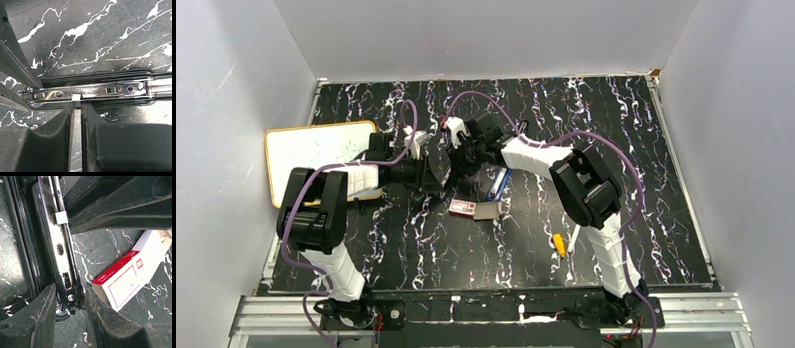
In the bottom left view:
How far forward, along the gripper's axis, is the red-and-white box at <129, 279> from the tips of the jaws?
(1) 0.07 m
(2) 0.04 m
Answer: (2) 0.04 m
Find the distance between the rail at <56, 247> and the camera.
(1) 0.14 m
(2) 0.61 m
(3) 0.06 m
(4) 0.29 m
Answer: (1) 0.14 m
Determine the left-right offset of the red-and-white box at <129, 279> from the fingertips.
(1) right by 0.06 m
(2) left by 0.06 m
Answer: (1) right by 0.06 m
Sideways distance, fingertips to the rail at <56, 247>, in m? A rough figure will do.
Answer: left by 0.01 m
